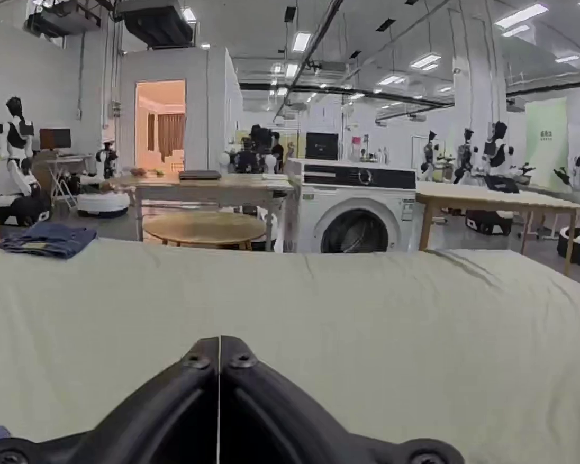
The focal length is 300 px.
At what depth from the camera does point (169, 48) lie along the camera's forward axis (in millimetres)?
5166

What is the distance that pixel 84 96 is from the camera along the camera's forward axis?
4502 mm

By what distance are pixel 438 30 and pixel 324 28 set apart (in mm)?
3089

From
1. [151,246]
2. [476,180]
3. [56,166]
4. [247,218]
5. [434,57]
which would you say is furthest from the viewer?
[434,57]

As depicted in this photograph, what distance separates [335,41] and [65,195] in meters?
8.47

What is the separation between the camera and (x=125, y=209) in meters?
3.45

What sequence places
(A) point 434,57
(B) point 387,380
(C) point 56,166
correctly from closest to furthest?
(B) point 387,380 < (C) point 56,166 < (A) point 434,57

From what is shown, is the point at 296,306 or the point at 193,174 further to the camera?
the point at 193,174

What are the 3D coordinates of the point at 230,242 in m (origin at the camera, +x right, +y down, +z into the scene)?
(-0.298, 0.053, 1.515)

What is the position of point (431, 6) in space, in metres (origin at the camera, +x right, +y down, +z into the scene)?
(4.302, -5.816, 6.241)

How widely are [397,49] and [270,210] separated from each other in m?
8.34

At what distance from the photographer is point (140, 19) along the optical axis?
384.2cm

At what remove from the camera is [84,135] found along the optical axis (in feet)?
15.34

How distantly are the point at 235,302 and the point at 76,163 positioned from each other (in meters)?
4.44

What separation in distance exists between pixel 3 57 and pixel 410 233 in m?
5.58

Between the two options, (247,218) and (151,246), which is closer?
(151,246)

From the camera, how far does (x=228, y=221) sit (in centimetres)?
188.8

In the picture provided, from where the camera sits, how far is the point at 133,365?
37.5 centimetres

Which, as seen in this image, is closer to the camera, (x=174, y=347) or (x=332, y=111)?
(x=174, y=347)

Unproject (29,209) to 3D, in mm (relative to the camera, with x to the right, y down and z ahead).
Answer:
(-2794, -194, 2406)

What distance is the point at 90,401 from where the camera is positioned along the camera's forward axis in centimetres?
28.6

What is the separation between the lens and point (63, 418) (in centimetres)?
24.4

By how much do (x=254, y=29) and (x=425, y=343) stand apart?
30.631 feet
